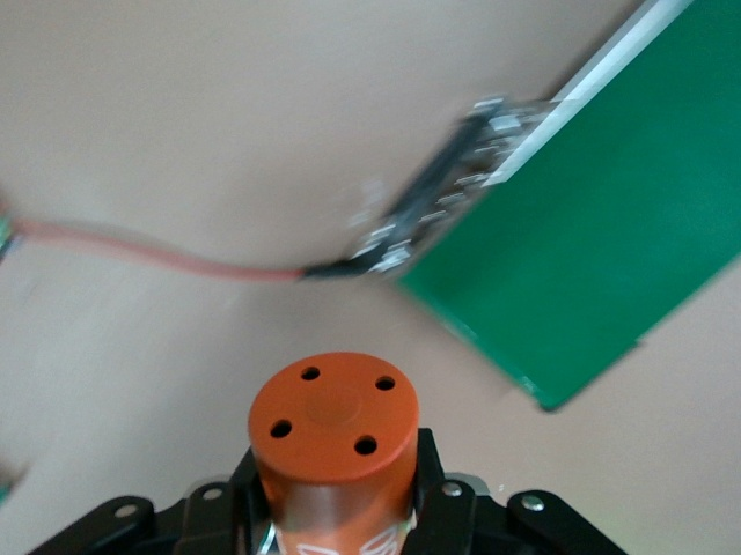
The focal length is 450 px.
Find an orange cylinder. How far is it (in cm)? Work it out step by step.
Position in the image: (336, 419)
Endpoints: (255, 453), (416, 453)
Size in the image = 416 − 255 = 161 px
True size ≈ 4.0 cm
Distance = focal length × true size / size in the image = 450 × 4.0 / 161 = 11.2 cm
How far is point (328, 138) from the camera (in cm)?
29.5
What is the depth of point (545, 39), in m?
0.281
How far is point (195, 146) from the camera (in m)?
0.291
